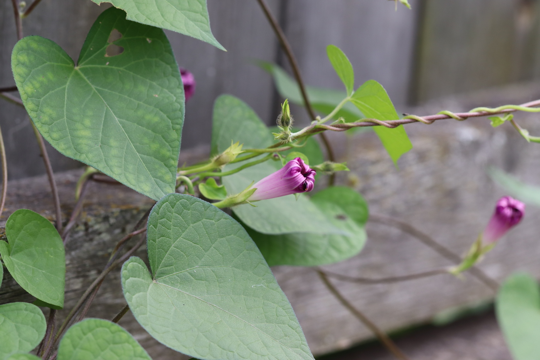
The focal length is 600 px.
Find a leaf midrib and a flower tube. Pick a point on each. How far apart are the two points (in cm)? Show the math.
Leaf midrib: at (121, 127), depth ≈ 24.5 cm
Flower tube: at (285, 181), depth ≈ 24.9 cm
Gap in the image plane ≈ 7.1 cm
Depth gap = 24.9 − 24.5 = 0.4 cm
Distance = √(gap in the image plane² + depth gap²) = √(7.1² + 0.4²) = 7.1 cm
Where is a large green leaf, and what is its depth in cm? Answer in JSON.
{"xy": [108, 102], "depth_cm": 25.1}
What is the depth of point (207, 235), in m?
0.239
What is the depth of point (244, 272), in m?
0.241
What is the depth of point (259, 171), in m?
0.321
